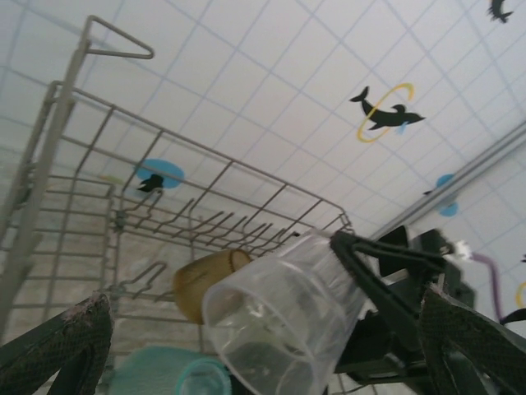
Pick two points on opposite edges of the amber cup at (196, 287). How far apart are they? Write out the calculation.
Actual span ≈ 8.3 cm
Edge pixels: (179, 310), (226, 249)
Span in pixels = √((226 - 179)² + (310 - 249)²) = 77 px
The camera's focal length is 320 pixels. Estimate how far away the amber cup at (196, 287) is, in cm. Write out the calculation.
Distance from the camera = focal length · actual span / span in pixels = 320 · 8.3 / 77 = 34.5 cm
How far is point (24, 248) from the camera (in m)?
0.135
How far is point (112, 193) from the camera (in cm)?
47.8
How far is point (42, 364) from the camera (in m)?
0.066
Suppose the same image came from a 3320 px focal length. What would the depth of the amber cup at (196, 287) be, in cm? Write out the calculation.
Distance from the camera = focal length · actual span / span in pixels = 3320 · 8.3 / 77 = 357.9 cm
